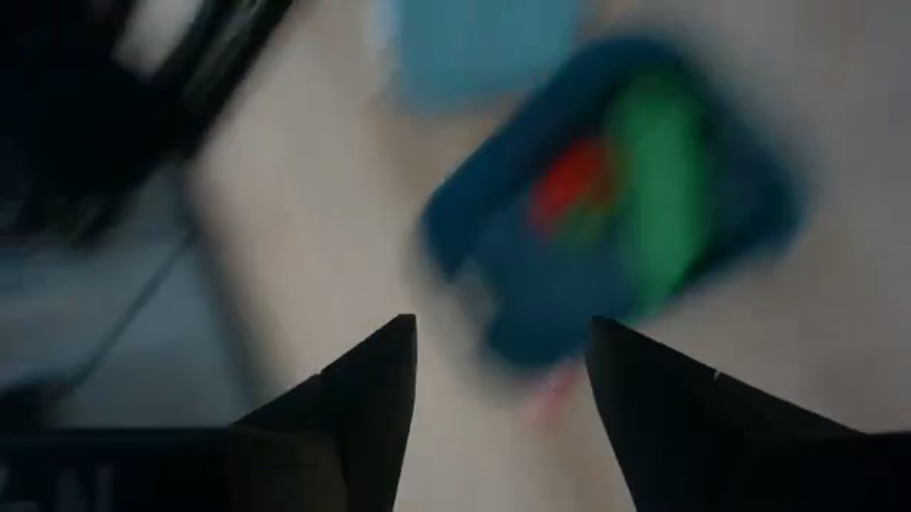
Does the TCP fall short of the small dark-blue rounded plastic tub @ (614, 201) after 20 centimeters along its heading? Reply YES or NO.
NO
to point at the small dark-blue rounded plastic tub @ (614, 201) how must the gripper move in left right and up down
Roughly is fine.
6 centimeters to the right, then 1 centimeter up
